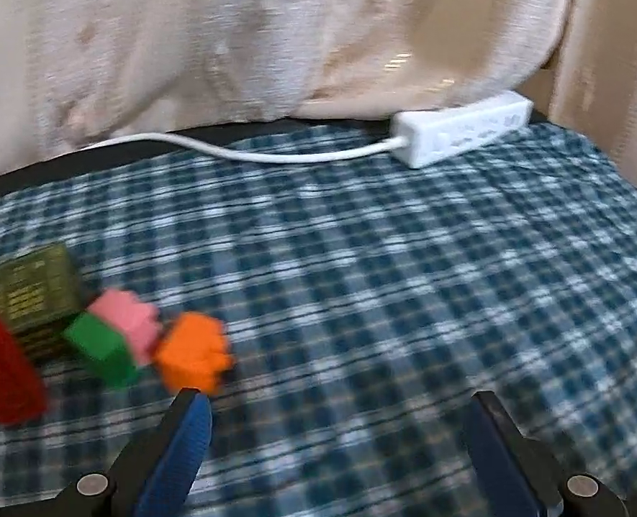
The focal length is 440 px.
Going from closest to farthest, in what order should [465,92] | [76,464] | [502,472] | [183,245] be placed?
[502,472], [76,464], [183,245], [465,92]

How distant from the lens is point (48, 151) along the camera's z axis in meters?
0.375

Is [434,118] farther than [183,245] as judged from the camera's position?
Yes

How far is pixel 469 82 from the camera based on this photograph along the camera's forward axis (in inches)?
13.60

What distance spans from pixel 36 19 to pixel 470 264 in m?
0.407

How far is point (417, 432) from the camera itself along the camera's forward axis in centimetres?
20.3

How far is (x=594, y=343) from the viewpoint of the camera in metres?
0.241

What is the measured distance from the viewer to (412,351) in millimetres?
240

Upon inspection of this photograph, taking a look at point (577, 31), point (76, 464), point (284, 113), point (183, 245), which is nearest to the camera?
point (76, 464)

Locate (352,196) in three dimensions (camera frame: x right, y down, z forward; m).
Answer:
(0.027, -0.049, 0.348)

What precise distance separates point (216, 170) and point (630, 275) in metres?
0.356

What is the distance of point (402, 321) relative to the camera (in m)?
0.256

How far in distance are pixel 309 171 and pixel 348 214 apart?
2.57 inches

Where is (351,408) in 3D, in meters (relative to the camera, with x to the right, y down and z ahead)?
(0.016, 0.075, 0.213)

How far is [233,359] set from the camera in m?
0.233

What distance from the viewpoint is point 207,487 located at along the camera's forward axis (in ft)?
0.589

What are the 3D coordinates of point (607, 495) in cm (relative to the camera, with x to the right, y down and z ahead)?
(5.7, 4.6, 6.4)

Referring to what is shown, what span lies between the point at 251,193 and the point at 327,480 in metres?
0.230

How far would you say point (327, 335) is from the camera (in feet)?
0.813

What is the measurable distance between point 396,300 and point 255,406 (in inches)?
4.30

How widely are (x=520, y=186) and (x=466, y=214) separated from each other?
0.083 metres

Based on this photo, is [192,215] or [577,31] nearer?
[192,215]

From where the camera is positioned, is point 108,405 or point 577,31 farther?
point 577,31
